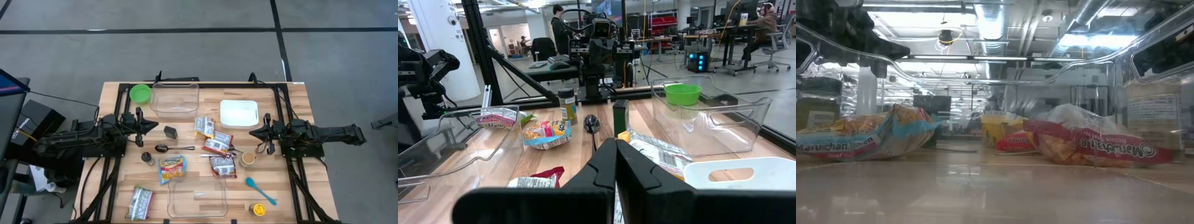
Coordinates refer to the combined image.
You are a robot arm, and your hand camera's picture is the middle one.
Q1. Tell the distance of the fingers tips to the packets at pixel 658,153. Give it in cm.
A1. My estimate: 23.1 cm.

